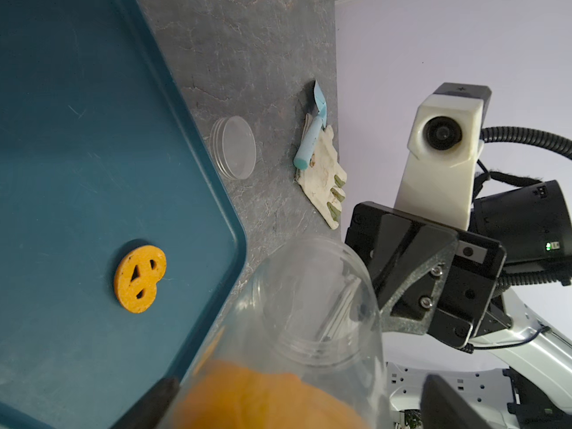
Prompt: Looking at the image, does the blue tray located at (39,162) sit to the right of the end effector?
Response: No

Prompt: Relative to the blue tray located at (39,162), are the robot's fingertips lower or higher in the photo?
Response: Lower

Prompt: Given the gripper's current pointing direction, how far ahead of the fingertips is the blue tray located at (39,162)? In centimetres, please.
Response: About 10.3 cm

